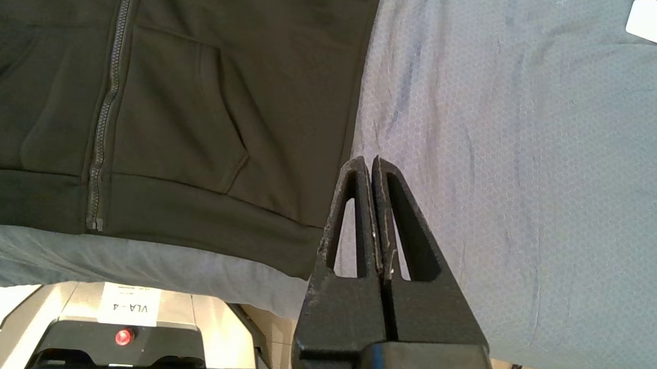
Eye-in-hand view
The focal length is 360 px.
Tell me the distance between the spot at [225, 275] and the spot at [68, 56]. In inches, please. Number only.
10.5
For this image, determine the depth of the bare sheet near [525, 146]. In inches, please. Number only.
14.2
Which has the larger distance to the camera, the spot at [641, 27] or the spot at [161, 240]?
spot at [641, 27]
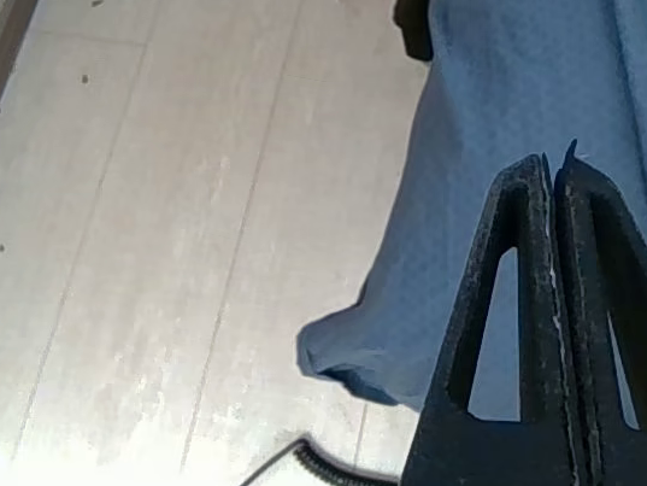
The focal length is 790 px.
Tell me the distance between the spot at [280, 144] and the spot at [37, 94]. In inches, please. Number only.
14.1
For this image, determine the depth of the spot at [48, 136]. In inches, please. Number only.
46.4
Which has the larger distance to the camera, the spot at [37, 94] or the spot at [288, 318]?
spot at [37, 94]
